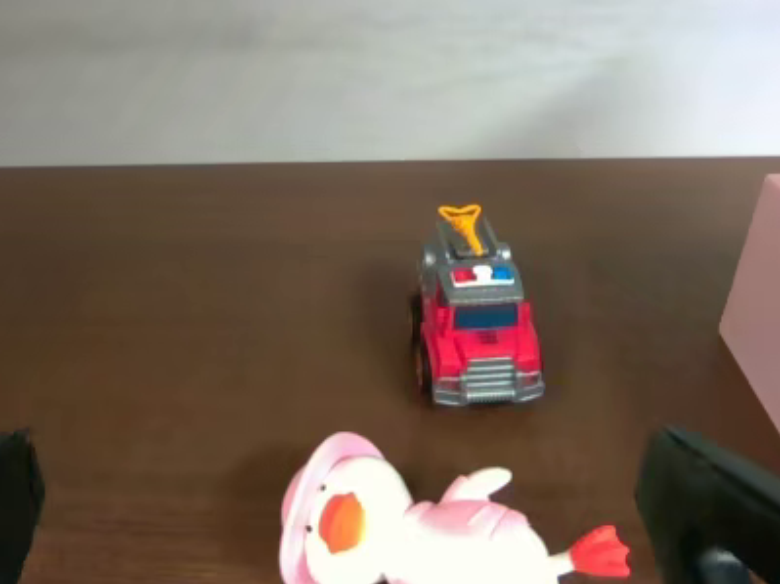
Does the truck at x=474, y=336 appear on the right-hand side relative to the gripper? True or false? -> True.
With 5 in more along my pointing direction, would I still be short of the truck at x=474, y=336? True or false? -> True.
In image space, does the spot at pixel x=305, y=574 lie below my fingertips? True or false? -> True.
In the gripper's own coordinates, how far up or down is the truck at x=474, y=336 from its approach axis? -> Down: 4.6 in.
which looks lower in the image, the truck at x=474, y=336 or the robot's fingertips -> The robot's fingertips.
